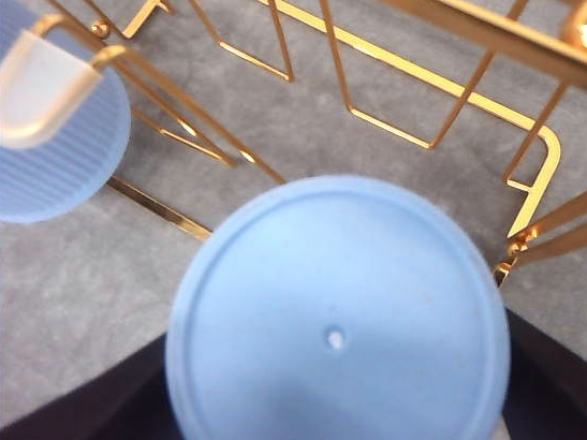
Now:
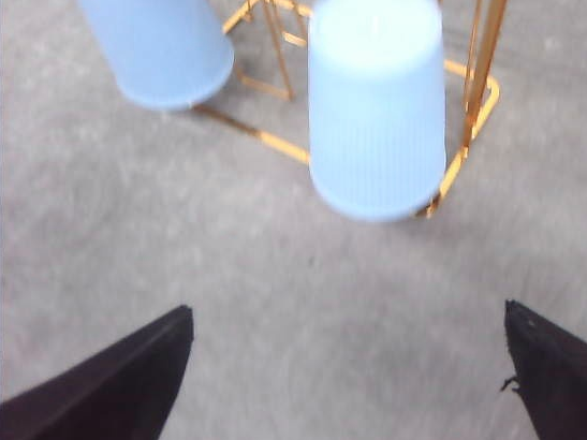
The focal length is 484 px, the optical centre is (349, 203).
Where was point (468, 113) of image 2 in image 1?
[520, 252]
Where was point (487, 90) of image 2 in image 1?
[543, 147]
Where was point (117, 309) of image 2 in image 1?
out of view
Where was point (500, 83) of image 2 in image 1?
[560, 135]
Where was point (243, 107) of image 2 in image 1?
[164, 175]
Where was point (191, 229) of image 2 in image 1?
hidden
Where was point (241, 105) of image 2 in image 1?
[162, 171]
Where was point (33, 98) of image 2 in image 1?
out of view
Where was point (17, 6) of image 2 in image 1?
out of view
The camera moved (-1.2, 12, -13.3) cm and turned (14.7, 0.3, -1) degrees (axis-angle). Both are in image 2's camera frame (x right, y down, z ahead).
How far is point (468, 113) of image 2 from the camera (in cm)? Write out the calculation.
Match in image 1: (520, 252)
Lens distortion: small
Without the rotation = (520, 252) rotated by (-14.7, -0.3, 1) degrees = (526, 387)
Disparity in y = 387 - 113 = 274 px
Pixels from centre = 387 - 203 = 184 px
Depth = (focal length * move down - pixels from centre * move ahead) / disparity = (484 * 12 - 184 * (-13.3)) / 274 = (5808 - (-2447.2)) / 274 = 8255.2 / 274 = 30.1 cm
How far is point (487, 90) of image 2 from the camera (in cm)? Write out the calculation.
Match in image 1: (543, 147)
Lens distortion: small
Without the rotation = (543, 147) rotated by (-14.7, -0.3, 1) degrees = (541, 275)
Disparity in y = 275 - 90 = 185 px
Pixels from centre = 275 - 203 = 72 px
Depth = (focal length * move down - pixels from centre * move ahead) / disparity = (484 * 12 - 72 * (-13.3)) / 185 = (5808 - (-957.6)) / 185 = 6765.6 / 185 = 36.6 cm
